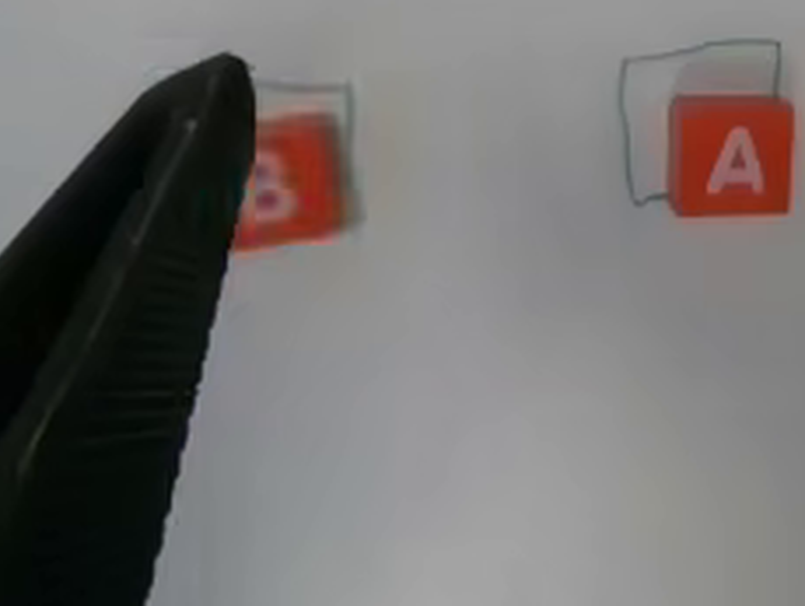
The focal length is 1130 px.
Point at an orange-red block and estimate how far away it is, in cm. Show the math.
Location: (299, 194)
Endpoints: (290, 117), (290, 243)
Span in pixels = 243 - 117 = 126 px
Real span ≈ 3.1 cm
Distance = focal length × real span / span in pixels = 1130 × 3.1 / 126 = 27.8 cm
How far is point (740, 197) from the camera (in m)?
0.287
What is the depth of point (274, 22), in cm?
28.0
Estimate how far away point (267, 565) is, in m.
0.309
